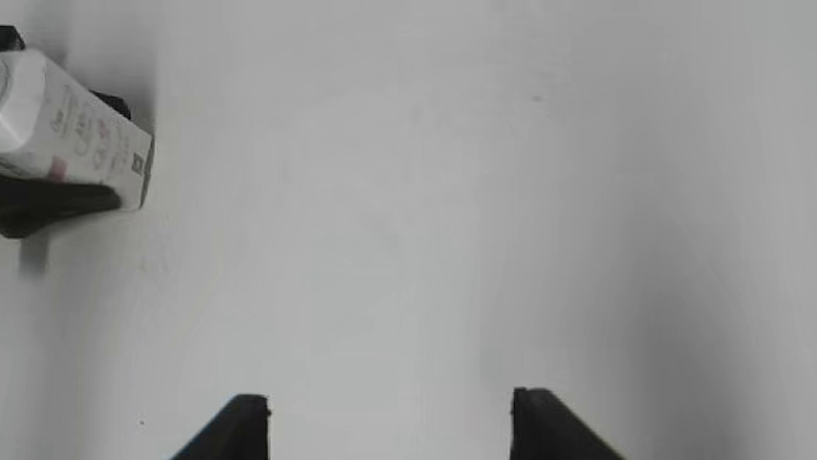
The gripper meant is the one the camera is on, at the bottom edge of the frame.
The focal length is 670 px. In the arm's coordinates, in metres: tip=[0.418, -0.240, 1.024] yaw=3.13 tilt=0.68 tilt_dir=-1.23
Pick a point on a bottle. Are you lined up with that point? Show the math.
Bottle: at (60, 125)
Going straight down, the gripper lands at: (505, 438)
Gap right in the image ≈ -0.217 m
Gap up in the image ≈ 0.163 m
Image right, in the arm's axes = (cos(yaw), sin(yaw)) = (cos(3.13), sin(3.13)) = (-1.000, 0.012)
Image up, in the arm's axes = (-sin(yaw), cos(yaw)) = (-0.012, -1.000)
Move = gap right × image right + gap up × image up = -0.217 × (-1.000, 0.012) + 0.163 × (-0.012, -1.000) = (0.215, -0.166) m
Target = tip + move = (0.418, -0.240) + (0.215, -0.166) = (0.633, -0.406) m
Distance to move = √(0.215² + (-0.166)²) = 0.272 m
Lined up (within 0.02 m)? 0.272 ≥ 0.02, so no
